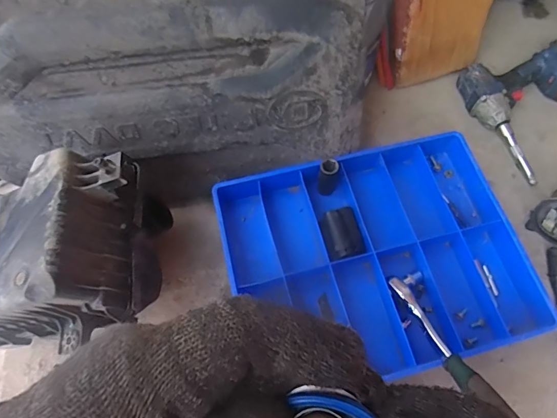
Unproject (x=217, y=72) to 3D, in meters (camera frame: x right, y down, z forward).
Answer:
(-0.085, -0.190, 0.553)

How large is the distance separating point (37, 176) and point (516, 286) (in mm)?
684

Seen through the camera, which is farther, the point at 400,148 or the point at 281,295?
the point at 400,148

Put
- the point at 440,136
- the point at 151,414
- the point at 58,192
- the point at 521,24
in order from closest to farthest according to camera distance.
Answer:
the point at 151,414 < the point at 58,192 < the point at 440,136 < the point at 521,24

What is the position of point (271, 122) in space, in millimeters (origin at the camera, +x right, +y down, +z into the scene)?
(-10, -130, 598)

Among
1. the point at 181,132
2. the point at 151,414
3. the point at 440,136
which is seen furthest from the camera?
the point at 440,136

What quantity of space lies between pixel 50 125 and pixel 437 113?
66.0 cm

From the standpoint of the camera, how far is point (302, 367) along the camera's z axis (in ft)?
0.451

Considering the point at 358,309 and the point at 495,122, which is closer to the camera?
the point at 358,309

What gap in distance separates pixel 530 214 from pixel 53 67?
0.752 meters

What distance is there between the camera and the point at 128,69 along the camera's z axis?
53.4 cm

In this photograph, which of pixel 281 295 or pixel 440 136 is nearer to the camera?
pixel 281 295

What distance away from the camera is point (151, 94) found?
555 mm

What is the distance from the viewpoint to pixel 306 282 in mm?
601

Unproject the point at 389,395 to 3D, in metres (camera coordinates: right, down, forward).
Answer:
(0.045, 0.074, 0.156)

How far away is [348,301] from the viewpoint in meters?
0.639

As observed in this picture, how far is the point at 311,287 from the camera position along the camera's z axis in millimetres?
605

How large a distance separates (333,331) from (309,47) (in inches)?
19.10

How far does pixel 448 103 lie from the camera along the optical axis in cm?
76.7

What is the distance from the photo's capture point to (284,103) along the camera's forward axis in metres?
0.583

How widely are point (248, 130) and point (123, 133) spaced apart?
0.590ft

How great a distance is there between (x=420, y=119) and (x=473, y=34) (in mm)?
188

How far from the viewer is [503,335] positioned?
0.560 metres
